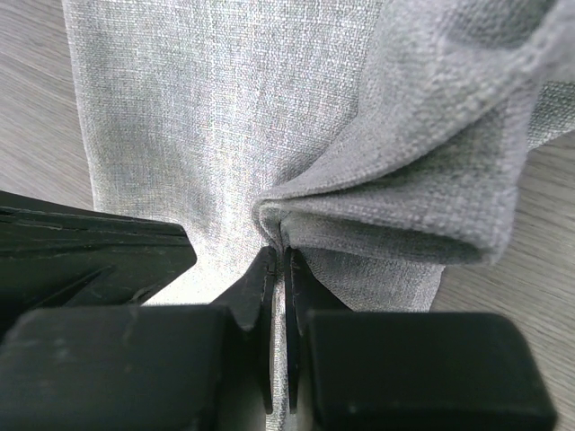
Camera-to-spot at [216, 164] range?
1: 32 centimetres 2: 15 centimetres 3: 22 centimetres 4: 46 centimetres
Answer:
2: 15 centimetres
Please determine how far apart the spot at [216, 164] and the spot at [97, 414] are.
1: 13 centimetres 2: 22 centimetres
Answer:
1: 13 centimetres
Of the two, the spot at [528, 303] and the spot at [8, 105], which one is farther back?
1: the spot at [8, 105] 2: the spot at [528, 303]
Answer:
1: the spot at [8, 105]
What's the distance from my viewpoint to the spot at [97, 414]? A rough figure will do.
Answer:
3 centimetres
Compared with the spot at [440, 109], is the spot at [40, 145] closer to the camera?
1: No 2: Yes
Answer:
1: No
The spot at [189, 203] is how far from the camera?
1: 24 centimetres 2: 17 centimetres
Answer:
2: 17 centimetres
How far does the spot at [189, 203] sit from the spot at [40, 145]?
1: 76 centimetres 2: 23 centimetres 3: 13 centimetres 4: 42 centimetres
Answer:
3: 13 centimetres
